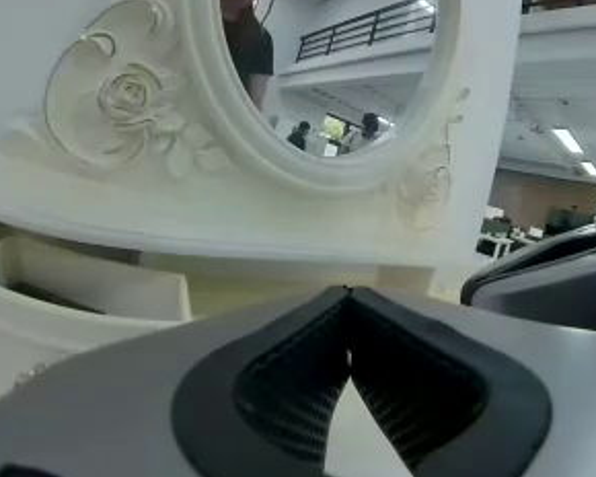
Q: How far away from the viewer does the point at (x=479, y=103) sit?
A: 58.8cm
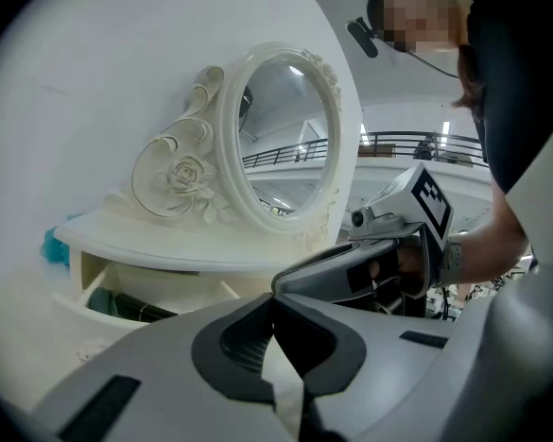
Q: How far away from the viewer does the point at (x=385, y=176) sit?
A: 224.5cm
